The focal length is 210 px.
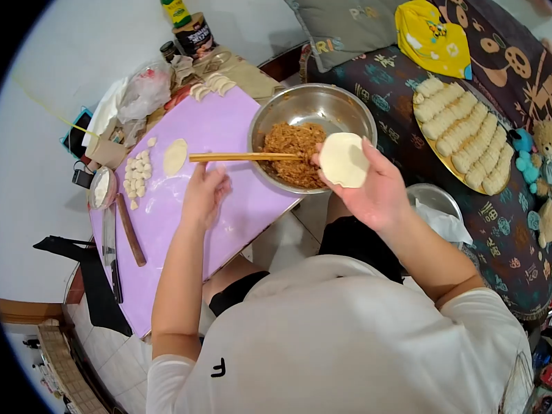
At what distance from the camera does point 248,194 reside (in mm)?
455

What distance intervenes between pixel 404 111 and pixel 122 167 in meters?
0.909

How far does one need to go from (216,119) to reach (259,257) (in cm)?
63.4

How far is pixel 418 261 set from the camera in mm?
246

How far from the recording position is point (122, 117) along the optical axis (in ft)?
1.618

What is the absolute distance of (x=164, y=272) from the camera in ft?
1.010

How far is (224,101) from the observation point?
0.539m

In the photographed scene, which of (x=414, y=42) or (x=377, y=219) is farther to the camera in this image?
(x=414, y=42)

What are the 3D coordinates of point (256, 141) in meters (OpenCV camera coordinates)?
(-0.041, -0.133, 0.422)

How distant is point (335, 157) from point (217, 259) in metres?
0.312

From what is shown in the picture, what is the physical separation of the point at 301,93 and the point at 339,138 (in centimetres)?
19.9

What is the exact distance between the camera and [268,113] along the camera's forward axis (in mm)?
428

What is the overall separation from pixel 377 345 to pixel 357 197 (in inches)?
7.59

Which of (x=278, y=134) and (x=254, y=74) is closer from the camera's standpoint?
(x=278, y=134)

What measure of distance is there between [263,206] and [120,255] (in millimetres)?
474

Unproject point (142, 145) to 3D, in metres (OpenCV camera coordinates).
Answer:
(-0.430, -0.190, 0.560)

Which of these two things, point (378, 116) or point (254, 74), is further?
point (378, 116)

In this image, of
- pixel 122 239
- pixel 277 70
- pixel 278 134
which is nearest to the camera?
pixel 278 134

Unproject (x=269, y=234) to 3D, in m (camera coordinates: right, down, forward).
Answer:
(-0.028, 0.123, 0.936)

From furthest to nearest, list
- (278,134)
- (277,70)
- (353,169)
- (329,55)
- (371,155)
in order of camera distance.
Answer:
1. (277,70)
2. (329,55)
3. (278,134)
4. (353,169)
5. (371,155)

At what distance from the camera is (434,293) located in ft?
0.850

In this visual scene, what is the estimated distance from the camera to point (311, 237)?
0.938 m

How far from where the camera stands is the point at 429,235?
23.2cm
